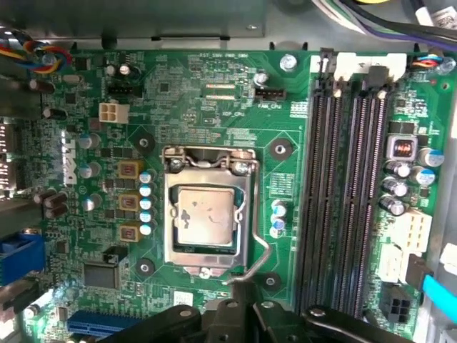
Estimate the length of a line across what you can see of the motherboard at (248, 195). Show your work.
Real size: about 23.7 cm
Edges: (4, 197), (437, 195)
Size in pixels = sqrt((437 - 4)^2 + (197 - 195)^2) = 433 px
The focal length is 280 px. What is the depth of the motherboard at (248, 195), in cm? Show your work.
Depth = focal length * real size / size in pixels = 280 * 23.7 / 433 = 15.3 cm
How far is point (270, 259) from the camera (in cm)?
15.5
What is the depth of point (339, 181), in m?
0.142
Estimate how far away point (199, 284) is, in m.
0.162
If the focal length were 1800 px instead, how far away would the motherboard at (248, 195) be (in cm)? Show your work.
Depth = focal length * real size / size in pixels = 1800 * 23.7 / 433 = 98.5 cm
